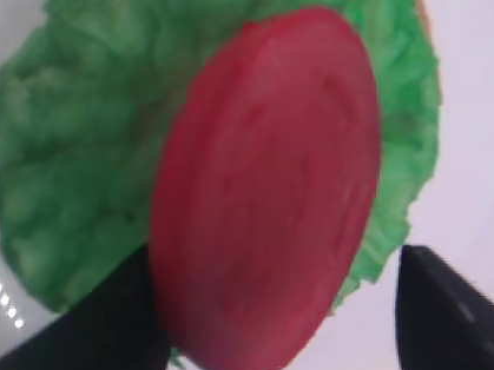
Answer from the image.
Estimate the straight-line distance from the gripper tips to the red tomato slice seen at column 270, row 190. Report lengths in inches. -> 0.8 inches
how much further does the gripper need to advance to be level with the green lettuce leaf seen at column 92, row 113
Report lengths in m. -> 0.015 metres
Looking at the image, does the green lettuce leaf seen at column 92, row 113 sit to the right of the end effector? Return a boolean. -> false
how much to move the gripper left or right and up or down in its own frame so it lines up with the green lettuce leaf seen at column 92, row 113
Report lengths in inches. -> 1.6 inches to the left, then 1.1 inches up
